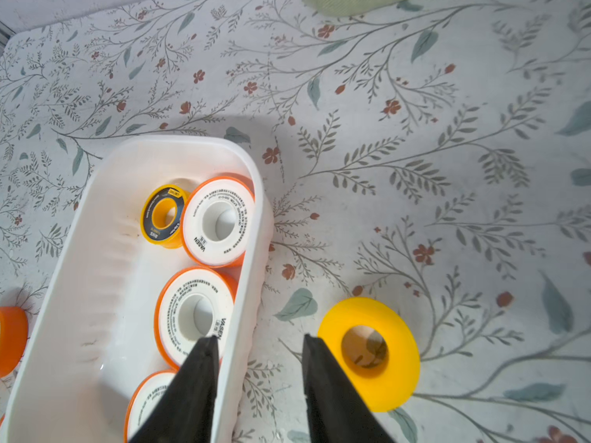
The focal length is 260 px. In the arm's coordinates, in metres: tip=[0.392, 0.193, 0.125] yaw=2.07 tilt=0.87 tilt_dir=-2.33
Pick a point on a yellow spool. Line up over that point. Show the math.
Yellow spool: at (369, 352)
Where the gripper would land: (311, 331)
Offset right in the image: about 0.039 m
Offset up in the image: about -0.011 m
Image right, in the arm's axes = (cos(yaw), sin(yaw)) = (cos(2.07), sin(2.07)) = (-0.479, 0.878)
Image up, in the arm's axes = (-sin(yaw), cos(yaw)) = (-0.878, -0.479)
Move = offset right * image right + offset up * image up = 0.039 * (-0.479, 0.878) + (-0.011) * (-0.878, -0.479) = (-0.009, 0.040) m
Goal = tip + move = (0.392, 0.193) + (-0.009, 0.040) = (0.383, 0.233) m
Distance to move = sqrt((-0.009)^2 + 0.040^2) = 0.041 m
Lined up to begin with (within 0.02 m)? 0.041 >= 0.02, so no
